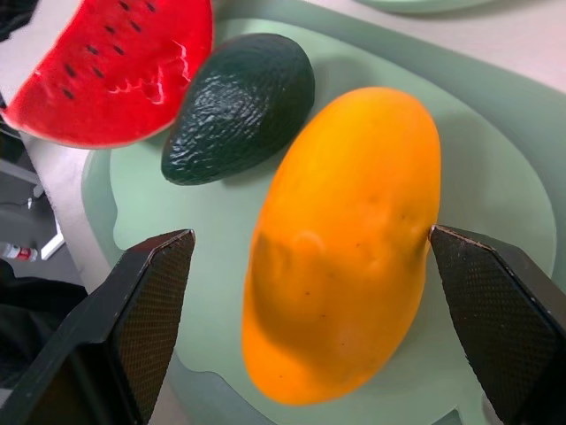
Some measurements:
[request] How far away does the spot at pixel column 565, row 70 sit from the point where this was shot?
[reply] 13.9 centimeters
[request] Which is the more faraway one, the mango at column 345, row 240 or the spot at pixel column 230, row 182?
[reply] the spot at pixel column 230, row 182
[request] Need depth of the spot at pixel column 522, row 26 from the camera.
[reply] 15.2 centimeters
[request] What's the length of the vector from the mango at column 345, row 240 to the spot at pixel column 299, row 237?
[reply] 1.2 centimeters
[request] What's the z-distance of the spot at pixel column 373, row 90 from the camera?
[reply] 11.1 centimeters
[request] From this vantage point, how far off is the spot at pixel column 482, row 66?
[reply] 15.3 centimeters
